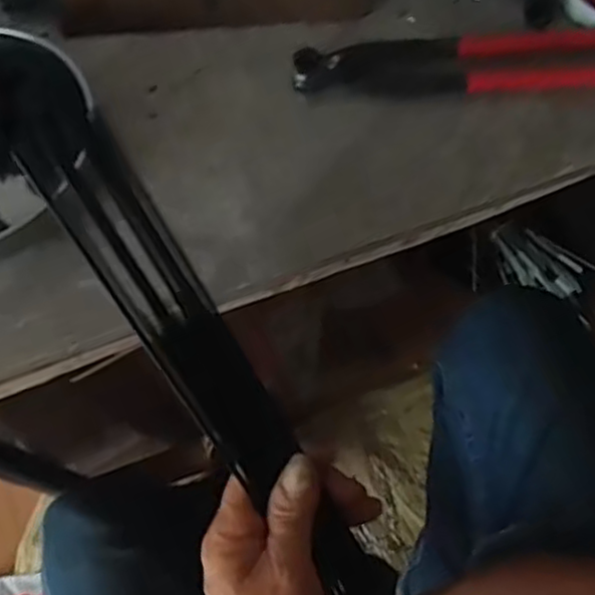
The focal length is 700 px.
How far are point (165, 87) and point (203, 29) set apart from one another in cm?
5.3

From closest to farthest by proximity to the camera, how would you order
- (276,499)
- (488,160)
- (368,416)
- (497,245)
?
(276,499) → (488,160) → (368,416) → (497,245)

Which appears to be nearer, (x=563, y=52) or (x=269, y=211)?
(x=269, y=211)

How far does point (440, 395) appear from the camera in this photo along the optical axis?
615mm

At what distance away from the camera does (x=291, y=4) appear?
42.9cm

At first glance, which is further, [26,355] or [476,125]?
[476,125]

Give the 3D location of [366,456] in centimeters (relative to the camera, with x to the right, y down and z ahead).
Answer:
(11.0, 25.0, 109.2)

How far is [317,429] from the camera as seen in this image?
106.3 centimetres

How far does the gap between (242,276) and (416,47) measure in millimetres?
176

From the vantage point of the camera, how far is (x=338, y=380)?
1093mm

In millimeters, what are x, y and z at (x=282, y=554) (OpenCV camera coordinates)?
(-7, 123, 334)

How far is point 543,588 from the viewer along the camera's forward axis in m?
0.397

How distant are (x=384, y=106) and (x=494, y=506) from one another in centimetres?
30.6

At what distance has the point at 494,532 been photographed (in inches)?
20.02

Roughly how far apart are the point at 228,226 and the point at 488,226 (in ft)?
3.099

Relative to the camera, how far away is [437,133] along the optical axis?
0.396m

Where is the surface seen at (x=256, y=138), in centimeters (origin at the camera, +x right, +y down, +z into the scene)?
(-2.3, -9.0, 39.8)

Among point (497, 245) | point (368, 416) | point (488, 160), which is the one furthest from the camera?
point (497, 245)

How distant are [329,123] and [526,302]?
11.34 inches

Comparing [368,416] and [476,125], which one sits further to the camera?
[368,416]

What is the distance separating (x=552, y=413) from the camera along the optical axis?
525 mm

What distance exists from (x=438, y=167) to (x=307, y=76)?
92mm

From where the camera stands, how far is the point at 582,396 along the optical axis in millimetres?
541
